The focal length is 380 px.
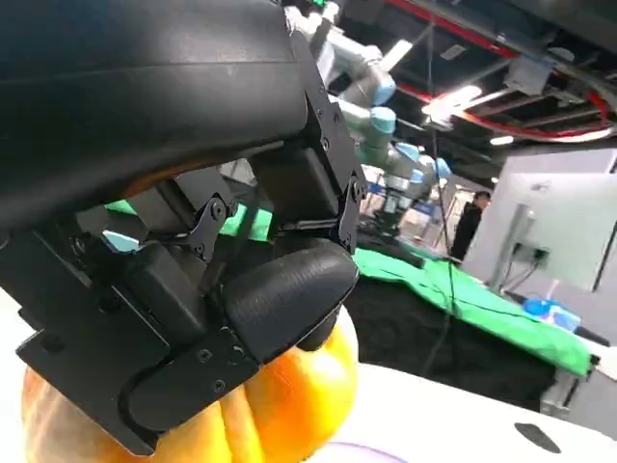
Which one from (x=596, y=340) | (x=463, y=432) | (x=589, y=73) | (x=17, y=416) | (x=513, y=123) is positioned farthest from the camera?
(x=513, y=123)

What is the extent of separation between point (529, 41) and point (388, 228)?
338.4cm

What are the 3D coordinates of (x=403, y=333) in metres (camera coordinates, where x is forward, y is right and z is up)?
(0.762, 0.180, -0.202)

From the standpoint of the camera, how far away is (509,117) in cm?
573.8

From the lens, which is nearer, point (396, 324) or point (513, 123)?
point (396, 324)

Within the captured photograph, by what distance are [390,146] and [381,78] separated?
419 millimetres

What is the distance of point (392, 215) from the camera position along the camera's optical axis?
1.218 metres

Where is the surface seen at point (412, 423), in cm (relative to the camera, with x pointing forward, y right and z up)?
(41.6, 10.9, -21.1)

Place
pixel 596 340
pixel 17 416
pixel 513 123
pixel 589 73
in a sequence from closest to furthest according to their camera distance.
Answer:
pixel 17 416 < pixel 596 340 < pixel 589 73 < pixel 513 123

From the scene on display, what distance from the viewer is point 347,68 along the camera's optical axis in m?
1.538

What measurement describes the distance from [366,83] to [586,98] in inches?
156.80

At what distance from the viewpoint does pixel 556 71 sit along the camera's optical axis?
13.604 ft

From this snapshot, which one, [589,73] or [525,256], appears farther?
[589,73]

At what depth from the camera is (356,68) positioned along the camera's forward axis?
1493mm

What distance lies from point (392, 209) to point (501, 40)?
10.579 ft

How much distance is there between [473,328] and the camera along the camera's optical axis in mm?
772

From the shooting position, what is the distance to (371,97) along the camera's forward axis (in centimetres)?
143.9

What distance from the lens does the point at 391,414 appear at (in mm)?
422

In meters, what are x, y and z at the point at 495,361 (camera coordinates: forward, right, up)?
(0.784, 0.377, -0.268)

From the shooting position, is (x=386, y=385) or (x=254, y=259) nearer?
(x=386, y=385)

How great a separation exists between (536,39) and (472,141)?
268.7cm

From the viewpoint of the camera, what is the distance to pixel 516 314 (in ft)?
2.824

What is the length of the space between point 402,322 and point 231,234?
0.377m
